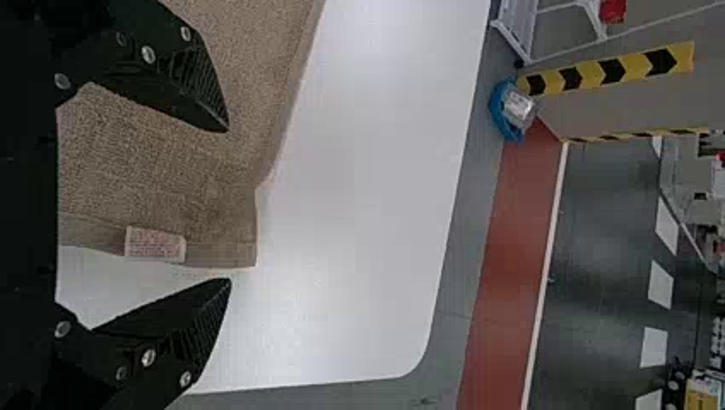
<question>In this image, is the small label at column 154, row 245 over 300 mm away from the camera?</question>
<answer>No</answer>
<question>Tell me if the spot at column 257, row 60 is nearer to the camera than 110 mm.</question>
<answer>No</answer>
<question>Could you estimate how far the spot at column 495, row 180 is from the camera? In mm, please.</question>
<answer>Around 2086 mm.</answer>
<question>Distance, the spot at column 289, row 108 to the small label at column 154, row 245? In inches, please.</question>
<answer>Straight line: 5.4 in.</answer>
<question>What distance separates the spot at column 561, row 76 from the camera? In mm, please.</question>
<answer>About 2005 mm from the camera.</answer>
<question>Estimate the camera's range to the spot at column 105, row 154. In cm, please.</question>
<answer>Estimated at 19.3 cm.</answer>
